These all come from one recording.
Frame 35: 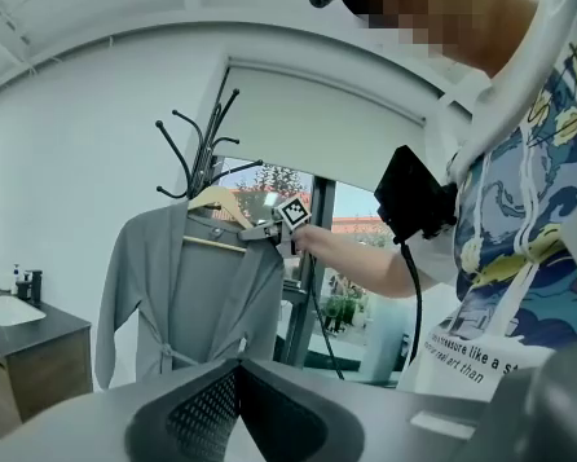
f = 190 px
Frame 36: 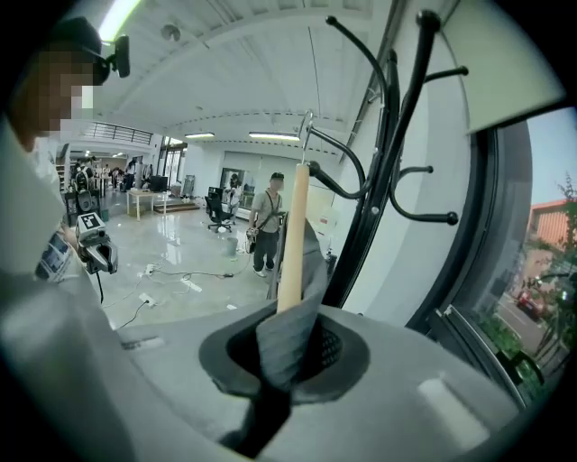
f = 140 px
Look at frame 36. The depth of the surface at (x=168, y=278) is 1403 millimeters.
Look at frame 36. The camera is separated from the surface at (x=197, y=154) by 4132 millimeters.
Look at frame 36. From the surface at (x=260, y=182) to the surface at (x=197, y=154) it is 2853 millimeters.
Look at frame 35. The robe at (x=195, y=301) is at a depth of 456 millimeters.
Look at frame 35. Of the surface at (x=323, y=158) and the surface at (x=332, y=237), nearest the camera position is the surface at (x=332, y=237).
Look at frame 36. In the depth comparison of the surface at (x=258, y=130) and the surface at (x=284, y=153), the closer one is the surface at (x=258, y=130).
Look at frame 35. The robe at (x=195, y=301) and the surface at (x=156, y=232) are 218 millimeters apart.
